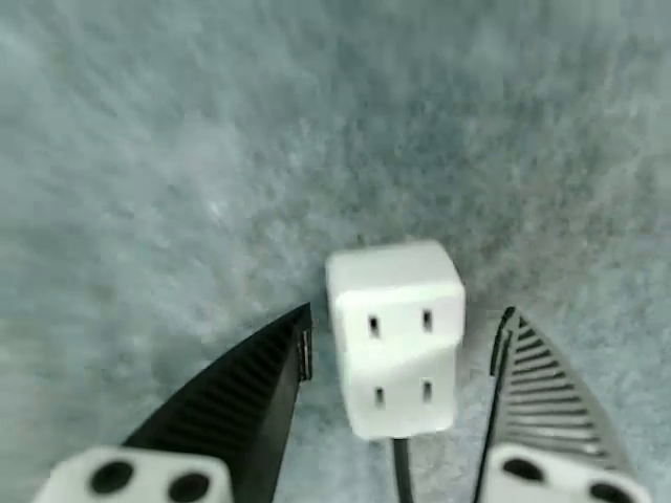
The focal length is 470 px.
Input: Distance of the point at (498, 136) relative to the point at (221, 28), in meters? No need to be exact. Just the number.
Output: 0.06
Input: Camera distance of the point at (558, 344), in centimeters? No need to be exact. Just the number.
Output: 15
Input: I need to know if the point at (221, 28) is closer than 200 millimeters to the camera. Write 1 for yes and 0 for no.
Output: 1
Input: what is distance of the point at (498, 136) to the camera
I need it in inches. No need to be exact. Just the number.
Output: 4
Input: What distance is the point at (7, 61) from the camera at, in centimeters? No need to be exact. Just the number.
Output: 8
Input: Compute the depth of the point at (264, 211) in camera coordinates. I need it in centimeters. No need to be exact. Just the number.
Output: 11
